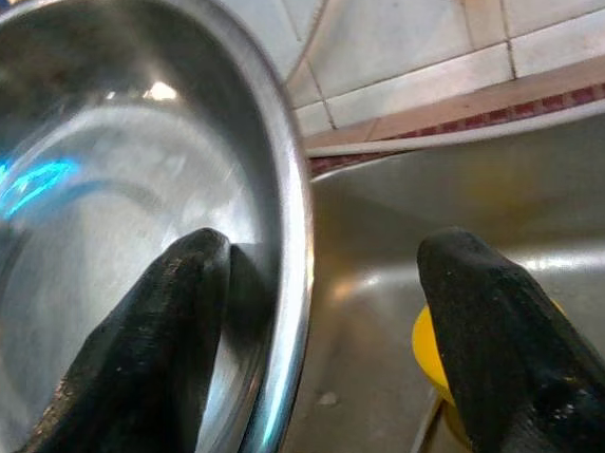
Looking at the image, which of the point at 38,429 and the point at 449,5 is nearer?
the point at 38,429

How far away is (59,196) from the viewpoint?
147 mm

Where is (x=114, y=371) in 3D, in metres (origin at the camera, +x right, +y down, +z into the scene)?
(-0.026, 0.020, 0.057)

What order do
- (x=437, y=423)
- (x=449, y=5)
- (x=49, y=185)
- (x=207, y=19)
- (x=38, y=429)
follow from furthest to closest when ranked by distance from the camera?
(x=449, y=5), (x=437, y=423), (x=49, y=185), (x=207, y=19), (x=38, y=429)

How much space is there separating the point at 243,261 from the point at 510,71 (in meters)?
0.385

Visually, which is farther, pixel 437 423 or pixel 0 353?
pixel 437 423

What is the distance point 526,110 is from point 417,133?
90mm

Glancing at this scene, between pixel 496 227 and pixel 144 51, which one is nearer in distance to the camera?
pixel 144 51

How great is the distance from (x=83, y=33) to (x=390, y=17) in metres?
0.350

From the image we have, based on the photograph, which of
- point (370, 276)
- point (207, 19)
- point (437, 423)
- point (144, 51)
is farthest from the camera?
point (370, 276)

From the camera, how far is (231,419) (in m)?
0.096

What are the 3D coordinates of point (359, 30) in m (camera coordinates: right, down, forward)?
(0.057, -0.196, 0.423)

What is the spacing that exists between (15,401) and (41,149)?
85mm

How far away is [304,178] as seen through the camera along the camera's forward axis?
0.250 feet

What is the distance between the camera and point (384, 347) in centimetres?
40.0

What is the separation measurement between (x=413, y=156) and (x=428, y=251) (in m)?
0.299

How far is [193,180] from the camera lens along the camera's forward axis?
0.126 m

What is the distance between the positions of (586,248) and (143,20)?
0.393 meters

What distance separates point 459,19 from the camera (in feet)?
1.267

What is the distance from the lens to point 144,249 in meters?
0.128

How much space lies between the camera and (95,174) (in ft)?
0.471

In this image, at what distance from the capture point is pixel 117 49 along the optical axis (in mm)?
125

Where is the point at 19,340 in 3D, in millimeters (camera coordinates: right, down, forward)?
(-91, 37, 134)
